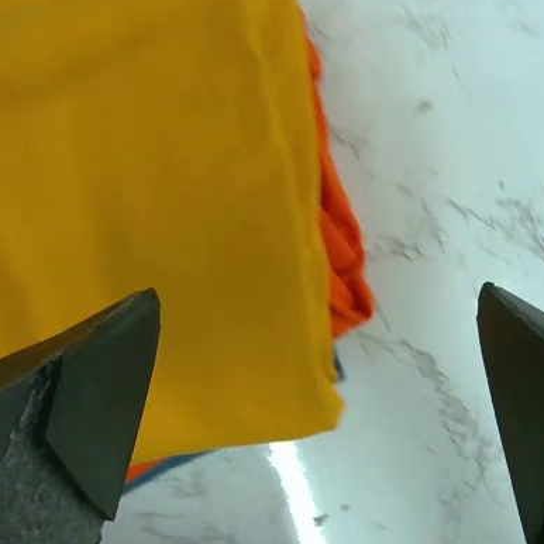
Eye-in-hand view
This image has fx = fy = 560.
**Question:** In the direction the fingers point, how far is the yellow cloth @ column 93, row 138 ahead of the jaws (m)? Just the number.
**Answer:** 0.085

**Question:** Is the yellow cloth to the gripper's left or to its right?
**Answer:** left

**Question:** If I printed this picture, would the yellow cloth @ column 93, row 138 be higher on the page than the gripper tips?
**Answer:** yes

